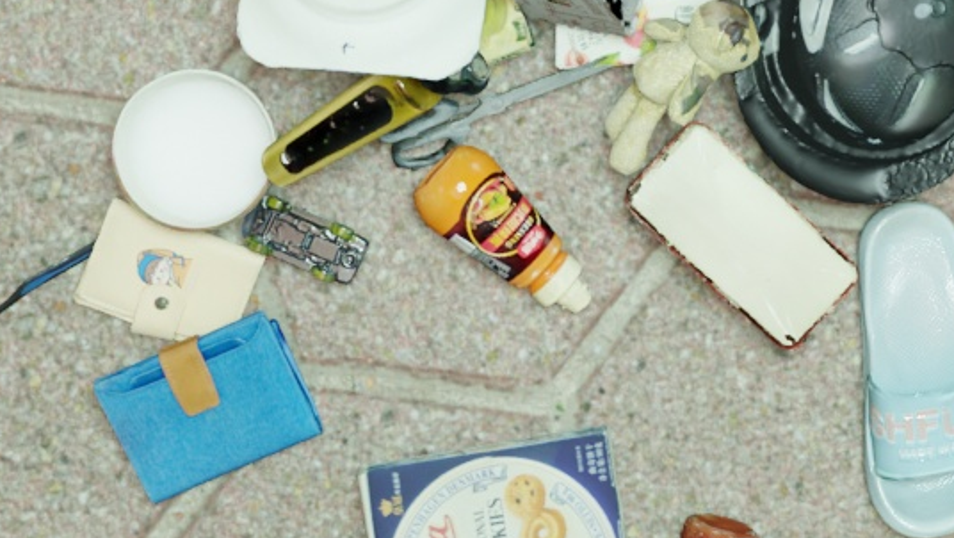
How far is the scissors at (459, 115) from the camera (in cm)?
116.6
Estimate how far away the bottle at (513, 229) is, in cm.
117.9
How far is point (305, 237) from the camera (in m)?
1.159
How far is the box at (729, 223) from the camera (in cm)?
118.0
